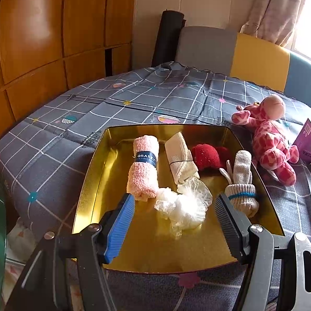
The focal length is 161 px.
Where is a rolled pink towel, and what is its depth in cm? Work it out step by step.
Position in the image: (144, 170)
Edges: (130, 166), (156, 169)
Size in the image = √((156 − 130)² + (169 − 166)²) = 26 px
Physical size ≈ 4.3 cm
Distance from the camera = focal length × physical size ÷ size in the image = 161 × 4.3 ÷ 26 = 26.6 cm
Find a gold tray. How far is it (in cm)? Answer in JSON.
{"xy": [97, 170], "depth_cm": 26.8}
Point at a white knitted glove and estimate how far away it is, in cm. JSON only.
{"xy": [242, 180], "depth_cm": 24.1}
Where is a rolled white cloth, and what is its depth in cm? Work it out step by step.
Position in the image: (180, 157)
Edges: (169, 163), (191, 154)
Size in the image = √((191 − 169)² + (163 − 154)²) = 24 px
Physical size ≈ 4.4 cm
Distance from the camera = focal length × physical size ÷ size in the image = 161 × 4.4 ÷ 24 = 29.5 cm
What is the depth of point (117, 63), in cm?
107.3
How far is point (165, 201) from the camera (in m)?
0.210
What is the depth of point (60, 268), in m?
0.047
